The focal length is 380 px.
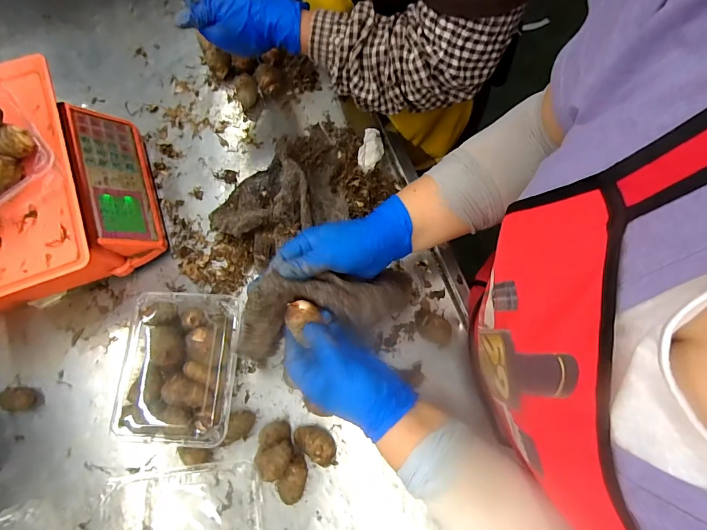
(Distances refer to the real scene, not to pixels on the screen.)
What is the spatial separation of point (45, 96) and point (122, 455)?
0.462m

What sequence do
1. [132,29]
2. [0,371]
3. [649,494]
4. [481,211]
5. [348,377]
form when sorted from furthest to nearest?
[132,29], [0,371], [481,211], [348,377], [649,494]

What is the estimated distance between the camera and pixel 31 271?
421 mm

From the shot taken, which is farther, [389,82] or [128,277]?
[128,277]

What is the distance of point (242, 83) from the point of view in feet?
1.949

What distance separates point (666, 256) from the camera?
181 millimetres

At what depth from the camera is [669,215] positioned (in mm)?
180

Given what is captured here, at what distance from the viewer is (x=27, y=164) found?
44.2 centimetres

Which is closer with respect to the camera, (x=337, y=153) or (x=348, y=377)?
(x=348, y=377)

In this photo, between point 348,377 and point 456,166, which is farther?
point 456,166

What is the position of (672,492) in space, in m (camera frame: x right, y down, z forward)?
(0.139, 0.099, 0.167)

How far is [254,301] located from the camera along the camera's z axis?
0.372 metres

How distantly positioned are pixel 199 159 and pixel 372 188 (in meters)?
0.269

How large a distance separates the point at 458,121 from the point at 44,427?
2.339ft

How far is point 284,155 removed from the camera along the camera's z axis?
0.554 meters

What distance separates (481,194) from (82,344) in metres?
0.540

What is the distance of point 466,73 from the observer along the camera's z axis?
406 mm

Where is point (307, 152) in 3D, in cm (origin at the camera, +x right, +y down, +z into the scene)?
(-7.0, -17.1, 58.3)

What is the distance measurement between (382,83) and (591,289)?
1.089 ft

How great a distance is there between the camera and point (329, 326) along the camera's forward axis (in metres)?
0.385

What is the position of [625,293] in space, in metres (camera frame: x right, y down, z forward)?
(0.139, 0.015, 0.197)

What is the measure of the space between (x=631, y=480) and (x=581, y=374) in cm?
5.1

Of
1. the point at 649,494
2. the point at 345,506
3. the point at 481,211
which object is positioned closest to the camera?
the point at 649,494
